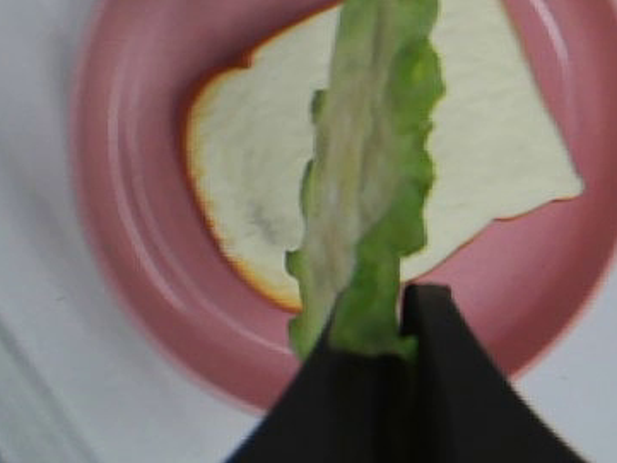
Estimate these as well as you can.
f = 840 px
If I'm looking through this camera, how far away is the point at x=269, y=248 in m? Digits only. 0.293
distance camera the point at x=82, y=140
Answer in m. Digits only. 0.279
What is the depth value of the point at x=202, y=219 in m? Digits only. 0.298
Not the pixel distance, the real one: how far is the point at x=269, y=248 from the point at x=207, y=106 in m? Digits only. 0.052
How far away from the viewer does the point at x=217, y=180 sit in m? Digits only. 0.288
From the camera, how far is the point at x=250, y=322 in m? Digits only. 0.310
